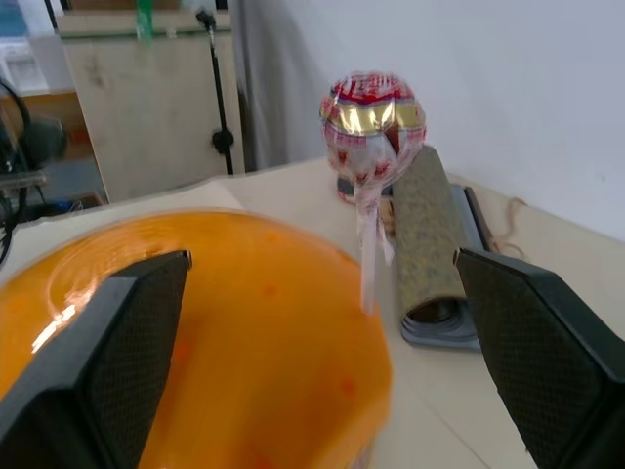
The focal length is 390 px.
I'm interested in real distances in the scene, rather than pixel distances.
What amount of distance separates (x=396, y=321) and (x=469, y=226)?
0.606ft

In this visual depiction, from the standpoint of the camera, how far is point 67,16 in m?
0.836

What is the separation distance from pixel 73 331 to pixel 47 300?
83 millimetres

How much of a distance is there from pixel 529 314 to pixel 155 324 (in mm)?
73

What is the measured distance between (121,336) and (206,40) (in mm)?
1056

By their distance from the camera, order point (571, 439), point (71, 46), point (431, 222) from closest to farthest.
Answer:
point (571, 439)
point (431, 222)
point (71, 46)

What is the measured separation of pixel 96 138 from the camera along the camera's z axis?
0.963 meters

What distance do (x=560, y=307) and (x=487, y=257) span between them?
2.4 centimetres

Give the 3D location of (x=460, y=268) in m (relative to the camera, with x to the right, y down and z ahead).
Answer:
(0.041, 0.009, 0.102)

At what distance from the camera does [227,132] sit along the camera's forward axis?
1.060 metres

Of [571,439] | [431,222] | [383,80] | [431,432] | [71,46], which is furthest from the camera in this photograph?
[71,46]

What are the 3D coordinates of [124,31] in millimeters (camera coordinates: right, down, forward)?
(-422, -468, 883)

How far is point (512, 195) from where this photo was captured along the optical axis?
2.004 ft

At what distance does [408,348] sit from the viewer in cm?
35.3

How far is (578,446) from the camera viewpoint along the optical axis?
0.198 feet

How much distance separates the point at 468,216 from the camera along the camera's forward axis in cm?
51.4

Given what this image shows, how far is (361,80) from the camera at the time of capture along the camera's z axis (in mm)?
106

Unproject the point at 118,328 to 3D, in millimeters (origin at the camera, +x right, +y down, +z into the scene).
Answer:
(-31, 16, 63)

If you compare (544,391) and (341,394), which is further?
(341,394)

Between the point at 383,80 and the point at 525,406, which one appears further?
the point at 383,80

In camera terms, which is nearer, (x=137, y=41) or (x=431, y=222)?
(x=431, y=222)

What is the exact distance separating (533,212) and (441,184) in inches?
6.82

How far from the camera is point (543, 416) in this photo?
0.221 ft
